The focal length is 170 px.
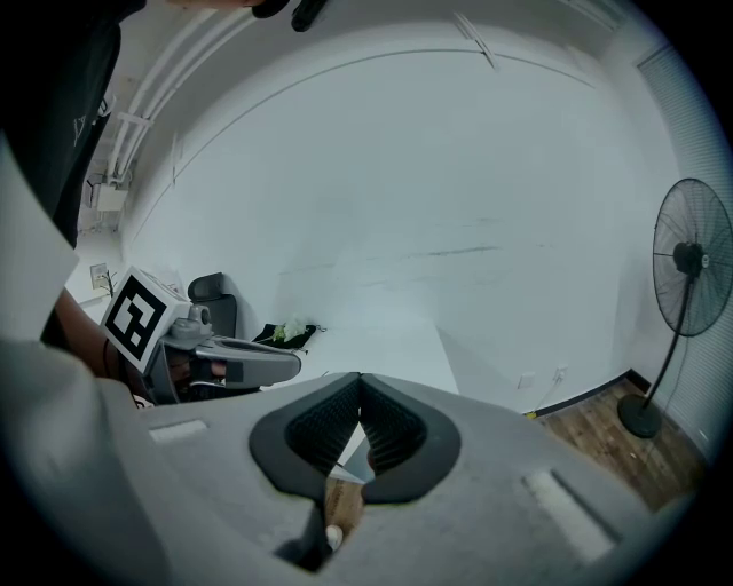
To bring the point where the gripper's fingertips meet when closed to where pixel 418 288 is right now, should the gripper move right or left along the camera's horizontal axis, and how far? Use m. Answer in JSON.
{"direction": "right", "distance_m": 0.245}

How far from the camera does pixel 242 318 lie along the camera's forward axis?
39.49 inches

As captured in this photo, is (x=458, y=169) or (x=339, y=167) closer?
(x=458, y=169)

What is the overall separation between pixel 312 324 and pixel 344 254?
400mm

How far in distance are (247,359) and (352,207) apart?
68.4 centimetres

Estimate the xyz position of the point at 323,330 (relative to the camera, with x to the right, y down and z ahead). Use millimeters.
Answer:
(-190, 201, 844)

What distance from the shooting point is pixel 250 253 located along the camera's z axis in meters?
0.864

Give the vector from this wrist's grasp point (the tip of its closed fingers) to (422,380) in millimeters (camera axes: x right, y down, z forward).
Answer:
(169, 190, 313)

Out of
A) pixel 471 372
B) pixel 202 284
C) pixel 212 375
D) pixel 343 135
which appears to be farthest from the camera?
pixel 202 284

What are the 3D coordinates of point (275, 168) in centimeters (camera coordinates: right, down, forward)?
(-43.2, -60.8, 71.4)

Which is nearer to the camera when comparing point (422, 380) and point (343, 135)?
point (422, 380)

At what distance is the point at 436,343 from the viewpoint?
58.0 cm

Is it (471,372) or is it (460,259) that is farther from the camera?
(471,372)

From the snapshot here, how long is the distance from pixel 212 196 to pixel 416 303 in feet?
4.578

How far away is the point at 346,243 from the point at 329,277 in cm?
17.6

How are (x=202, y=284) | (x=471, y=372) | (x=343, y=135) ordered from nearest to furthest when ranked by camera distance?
(x=343, y=135) → (x=471, y=372) → (x=202, y=284)

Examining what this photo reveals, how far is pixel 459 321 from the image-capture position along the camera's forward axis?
69.3 centimetres

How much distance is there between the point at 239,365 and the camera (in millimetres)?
142

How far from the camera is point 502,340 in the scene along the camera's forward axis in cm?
66.1

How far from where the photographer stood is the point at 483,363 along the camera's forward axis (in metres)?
0.706

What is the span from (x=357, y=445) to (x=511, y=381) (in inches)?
36.46

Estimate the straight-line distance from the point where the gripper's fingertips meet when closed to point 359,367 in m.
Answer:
0.455

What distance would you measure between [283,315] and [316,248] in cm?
42.0

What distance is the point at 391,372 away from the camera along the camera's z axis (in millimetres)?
475

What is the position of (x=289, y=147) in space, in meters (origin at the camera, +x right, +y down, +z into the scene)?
(-0.355, -0.702, 0.672)

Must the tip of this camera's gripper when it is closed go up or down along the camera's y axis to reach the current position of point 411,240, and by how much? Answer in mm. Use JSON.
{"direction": "up", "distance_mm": 250}

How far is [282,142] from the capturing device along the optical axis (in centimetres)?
67.1
